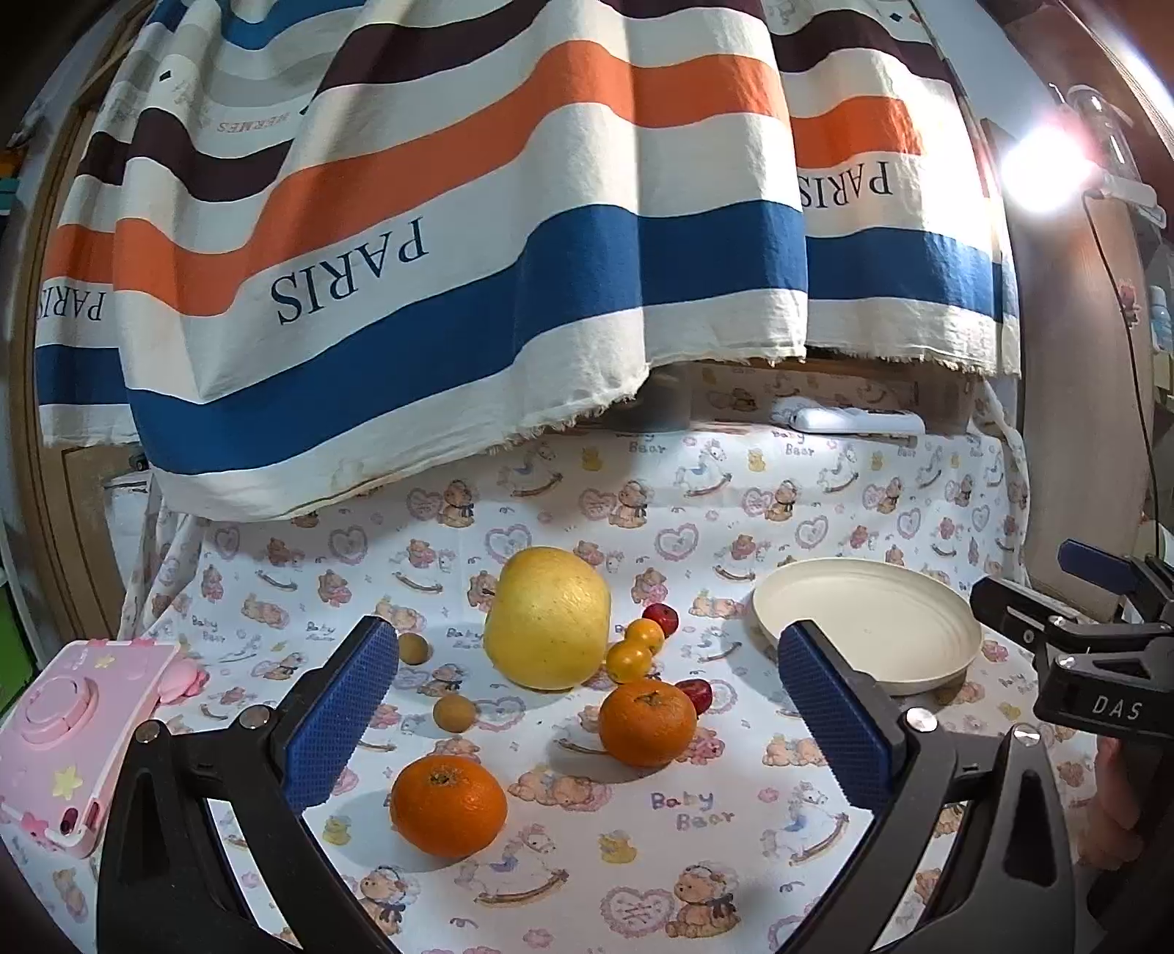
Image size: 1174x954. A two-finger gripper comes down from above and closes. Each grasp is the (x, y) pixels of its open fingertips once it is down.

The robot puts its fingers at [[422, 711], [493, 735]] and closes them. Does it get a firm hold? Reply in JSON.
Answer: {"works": true}

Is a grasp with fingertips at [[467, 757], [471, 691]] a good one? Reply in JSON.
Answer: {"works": false, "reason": "blocked"}

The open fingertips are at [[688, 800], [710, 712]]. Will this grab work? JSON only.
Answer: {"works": false, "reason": "slips"}

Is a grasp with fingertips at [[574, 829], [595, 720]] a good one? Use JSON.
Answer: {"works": false, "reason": "slips"}

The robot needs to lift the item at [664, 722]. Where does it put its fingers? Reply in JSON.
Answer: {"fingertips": [[561, 748], [722, 721]]}

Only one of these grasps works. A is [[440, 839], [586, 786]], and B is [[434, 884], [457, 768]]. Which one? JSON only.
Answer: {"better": "B", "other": "finger_hits_object"}

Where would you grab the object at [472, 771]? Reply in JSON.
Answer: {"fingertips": [[379, 841], [528, 801]]}

